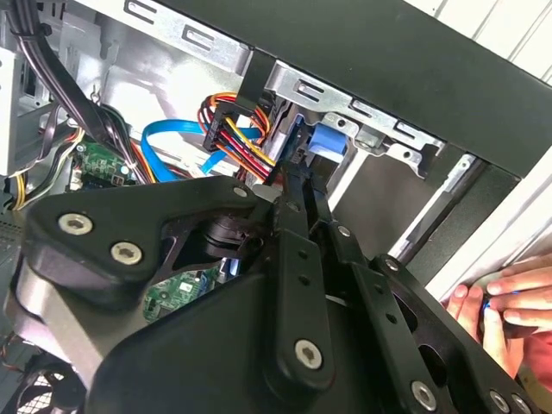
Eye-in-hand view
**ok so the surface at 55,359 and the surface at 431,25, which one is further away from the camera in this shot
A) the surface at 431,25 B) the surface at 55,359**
B

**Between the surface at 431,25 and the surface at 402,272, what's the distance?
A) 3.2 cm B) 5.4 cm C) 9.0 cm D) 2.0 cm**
C

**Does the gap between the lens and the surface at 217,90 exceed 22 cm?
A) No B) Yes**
B

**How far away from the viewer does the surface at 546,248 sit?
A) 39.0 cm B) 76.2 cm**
A

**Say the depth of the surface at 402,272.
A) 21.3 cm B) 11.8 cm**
B

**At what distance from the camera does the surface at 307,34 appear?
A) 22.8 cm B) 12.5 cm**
B

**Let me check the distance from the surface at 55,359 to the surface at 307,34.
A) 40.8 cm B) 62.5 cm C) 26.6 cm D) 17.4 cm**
A

